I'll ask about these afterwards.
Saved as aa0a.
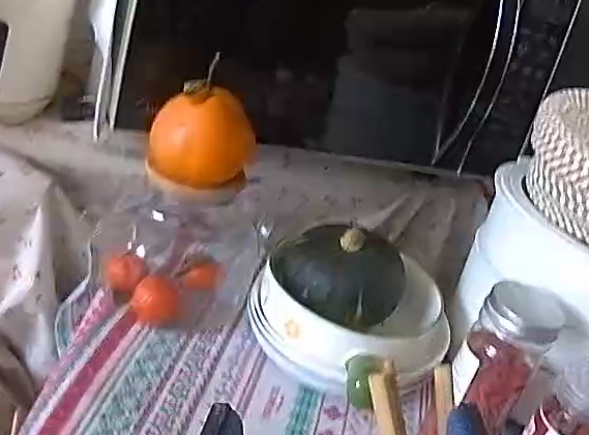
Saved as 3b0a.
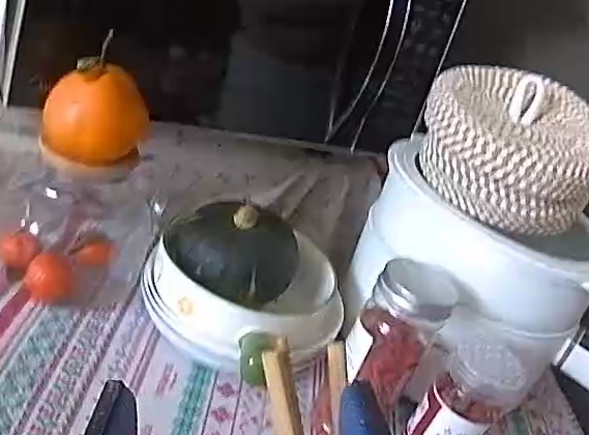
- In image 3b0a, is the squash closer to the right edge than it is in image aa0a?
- no
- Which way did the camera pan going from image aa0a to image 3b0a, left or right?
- right
